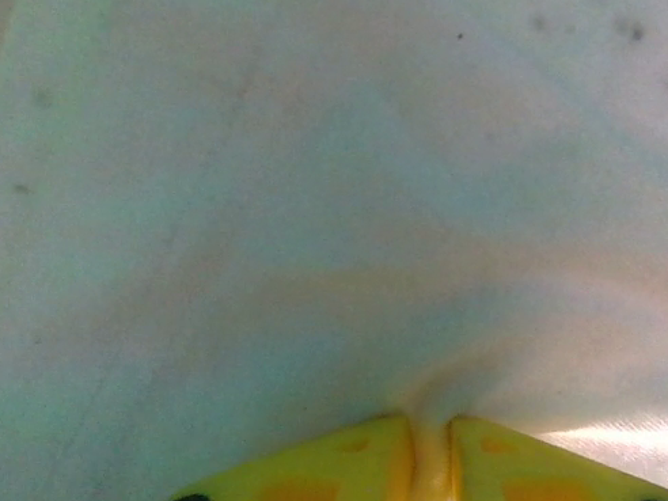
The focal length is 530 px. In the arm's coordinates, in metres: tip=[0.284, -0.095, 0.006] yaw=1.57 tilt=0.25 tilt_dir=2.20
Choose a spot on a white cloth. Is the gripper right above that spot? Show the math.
White cloth: at (428, 447)
Spot straight below the gripper: (422, 443)
Offset right in the picture: about 0.001 m
Offset up in the picture: about 0.001 m
Picture right, in the arm's axes = (cos(yaw), sin(yaw)) = (cos(1.57), sin(1.57)) = (0.001, 1.000)
Picture up, in the arm's axes = (-sin(yaw), cos(yaw)) = (-1.000, 0.001)
Move = offset right * picture right + offset up * picture up = 0.001 * (0.001, 1.000) + 0.001 * (-1.000, 0.001) = (-0.001, 0.001) m
New position = tip + move = (0.284, -0.095) + (-0.001, 0.001) = (0.283, -0.094) m
Length of the move = sqrt((-0.001)^2 + 0.001^2) = 0.001 m
Lined up (within 0.02 m)? 0.001 < 0.02, so yes
